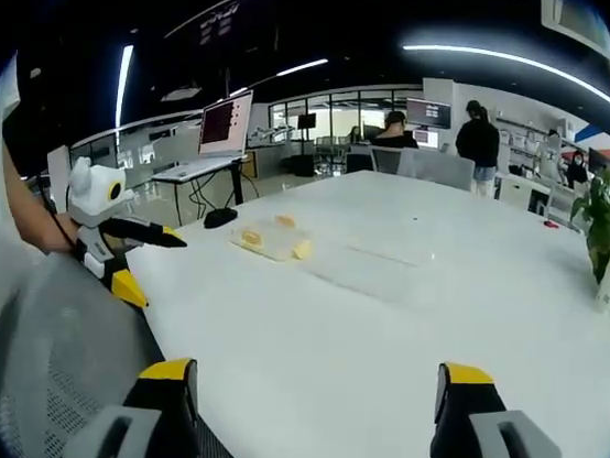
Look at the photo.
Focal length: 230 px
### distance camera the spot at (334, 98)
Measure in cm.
525.6 cm

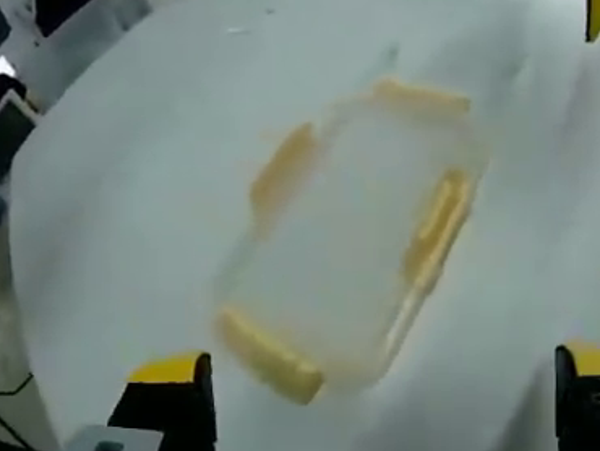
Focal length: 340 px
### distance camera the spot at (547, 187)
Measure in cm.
15.4 cm

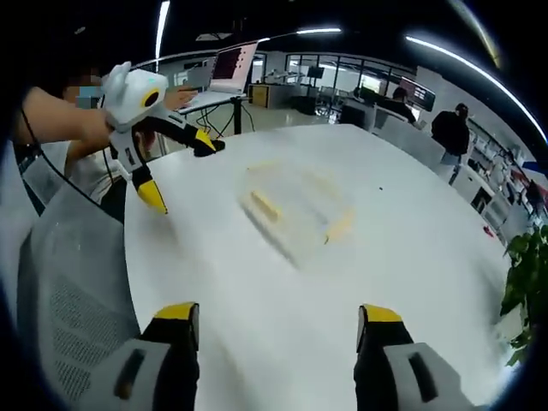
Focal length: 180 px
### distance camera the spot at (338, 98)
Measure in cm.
390.8 cm

